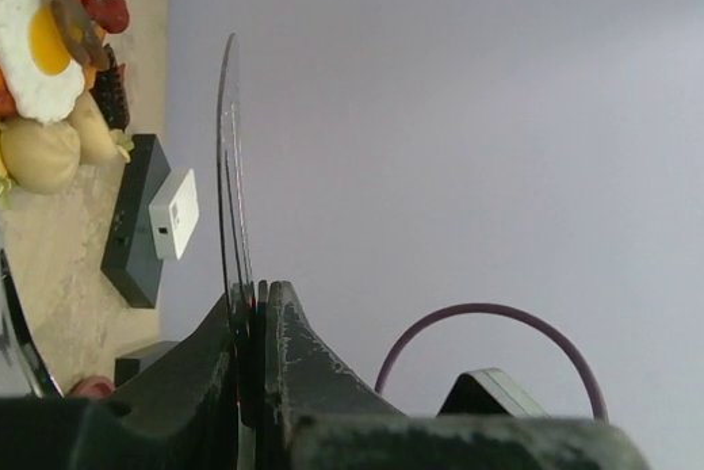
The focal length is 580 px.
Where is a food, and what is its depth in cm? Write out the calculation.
Position in the image: (38, 146)
Edges: (1, 153), (79, 160)
Apparent size = √((79 − 1)² + (160 − 153)²) = 78 px
Actual size ≈ 4.6 cm
Depth = focal length × actual size / apparent size = 580 × 4.6 / 78 = 34.2 cm
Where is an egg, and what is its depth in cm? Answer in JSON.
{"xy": [42, 73], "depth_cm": 34.8}
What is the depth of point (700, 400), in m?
0.700
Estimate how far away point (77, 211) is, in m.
0.494
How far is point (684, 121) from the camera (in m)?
0.730
